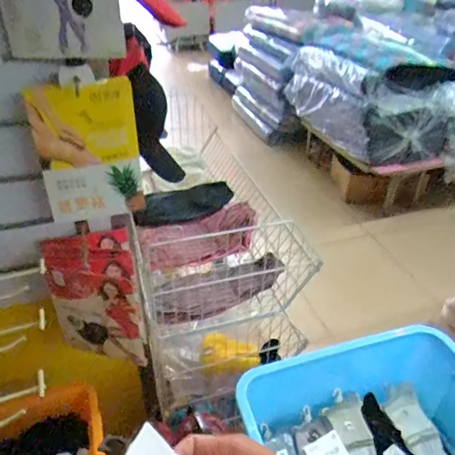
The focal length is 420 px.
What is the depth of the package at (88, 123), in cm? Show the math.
Edge pixels: (28, 122), (134, 111)
Physical size: about 17.2 cm
Size in pixels = sqrt((134 - 28)^2 + (122 - 111)^2) = 107 px
Depth = focal length * physical size / size in pixels = 420 * 17.2 / 107 = 67.5 cm
